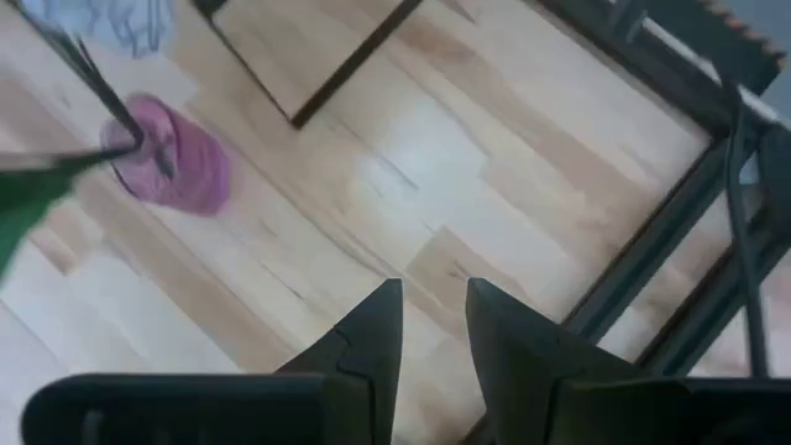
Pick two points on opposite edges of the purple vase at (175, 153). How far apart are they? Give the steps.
Actual span ≈ 5.8 cm
Endpoints: (162, 204), (185, 118)
Span in the image = √((185 − 162)² + (204 − 118)²) = 89 px
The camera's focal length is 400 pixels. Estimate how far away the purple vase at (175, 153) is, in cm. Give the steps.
Distance = focal length × actual span / span in the image = 400 × 5.8 / 89 = 26.1 cm
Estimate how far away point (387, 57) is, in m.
0.311
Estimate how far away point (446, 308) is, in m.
0.286
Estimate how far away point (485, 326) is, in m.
0.089
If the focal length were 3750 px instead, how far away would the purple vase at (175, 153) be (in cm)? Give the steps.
Distance = focal length × actual span / span in the image = 3750 × 5.8 / 89 = 244.4 cm
